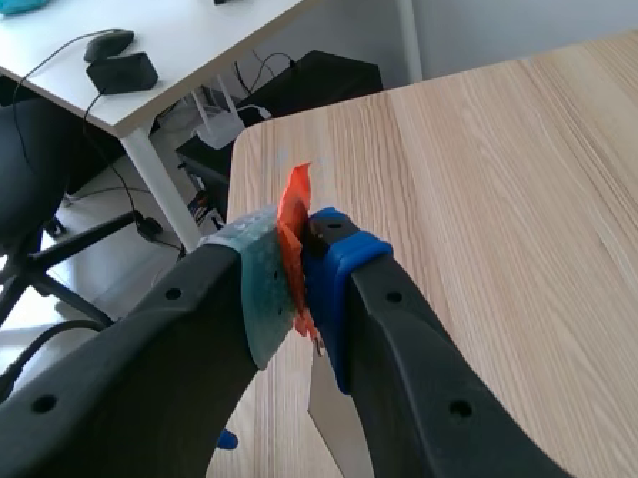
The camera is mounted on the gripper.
Out of the spot at pixel (x=461, y=37) and the spot at pixel (x=534, y=303), closest to the camera is the spot at pixel (x=534, y=303).
Checking the spot at pixel (x=518, y=280) against the spot at pixel (x=418, y=67), the farther from the camera turns out to be the spot at pixel (x=418, y=67).
The distance from the camera to the spot at pixel (x=484, y=291) exceeds that to the spot at pixel (x=597, y=381) by 0.077m.
The straight-line distance between the spot at pixel (x=534, y=303) and the spot at pixel (x=461, y=37) is 0.889m.
The distance between the lens and the spot at pixel (x=608, y=330) is 0.406m.
